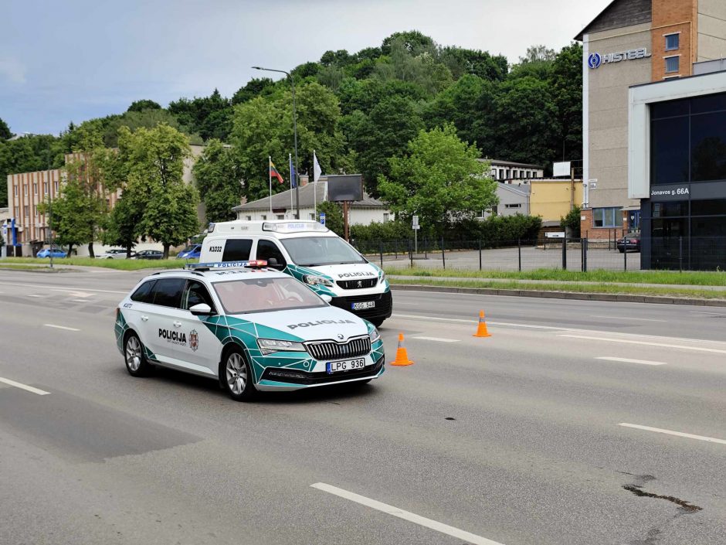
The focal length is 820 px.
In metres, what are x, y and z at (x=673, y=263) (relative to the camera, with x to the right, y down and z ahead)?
(11.59, -0.35, 30.64)

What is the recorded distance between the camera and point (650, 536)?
4945mm

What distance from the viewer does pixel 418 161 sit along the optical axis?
7138 cm

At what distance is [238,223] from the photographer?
60.5 ft

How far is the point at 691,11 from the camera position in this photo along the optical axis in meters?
59.6

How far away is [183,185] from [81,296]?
142 feet

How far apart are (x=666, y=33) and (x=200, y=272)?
194 feet

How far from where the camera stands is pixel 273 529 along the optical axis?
5172 mm

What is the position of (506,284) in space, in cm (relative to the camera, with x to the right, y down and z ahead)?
(494, 40, 2833)

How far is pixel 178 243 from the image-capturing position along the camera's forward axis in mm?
71125

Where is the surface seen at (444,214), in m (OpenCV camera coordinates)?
(7.00, -4.98, 70.62)

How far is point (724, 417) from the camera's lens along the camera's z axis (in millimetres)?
8000

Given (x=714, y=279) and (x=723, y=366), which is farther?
(x=714, y=279)

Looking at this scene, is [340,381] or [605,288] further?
[605,288]

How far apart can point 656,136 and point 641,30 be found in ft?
109

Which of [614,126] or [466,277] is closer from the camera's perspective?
[466,277]

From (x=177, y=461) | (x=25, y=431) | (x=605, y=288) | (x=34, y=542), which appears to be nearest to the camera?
(x=34, y=542)

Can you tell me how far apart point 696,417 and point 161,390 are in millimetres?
6263

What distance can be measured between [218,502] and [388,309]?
1016 centimetres

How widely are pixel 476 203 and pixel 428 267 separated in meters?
34.0

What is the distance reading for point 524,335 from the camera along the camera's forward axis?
14852mm

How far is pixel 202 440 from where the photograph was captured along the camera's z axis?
7.61 m

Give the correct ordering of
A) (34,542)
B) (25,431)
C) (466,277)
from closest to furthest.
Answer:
(34,542) → (25,431) → (466,277)
